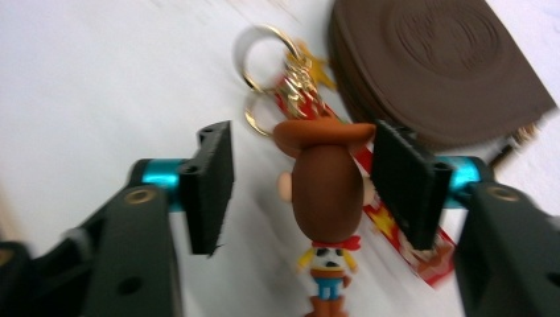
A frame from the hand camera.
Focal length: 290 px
point (120,42) depth from viewpoint - 0.17 metres.
sensor-to-point (297,19) distance - 0.18 metres.
spatial distance point (15,37) to point (297,19) - 0.16 metres.
point (223,86) z-depth - 0.16 metres.
camera range to point (192,74) - 0.16 metres.
